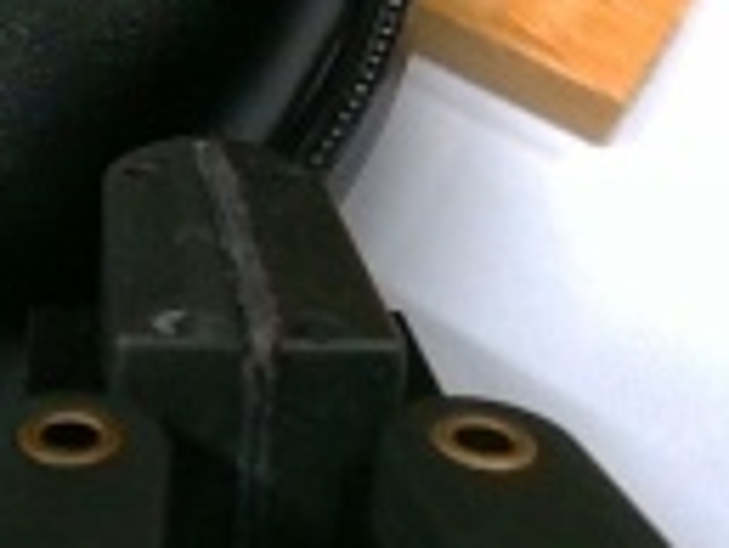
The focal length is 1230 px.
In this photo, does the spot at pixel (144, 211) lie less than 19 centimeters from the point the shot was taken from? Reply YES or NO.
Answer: YES.
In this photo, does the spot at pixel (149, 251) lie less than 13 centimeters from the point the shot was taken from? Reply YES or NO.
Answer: YES.
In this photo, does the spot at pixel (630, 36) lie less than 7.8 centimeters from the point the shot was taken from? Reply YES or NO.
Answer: NO.
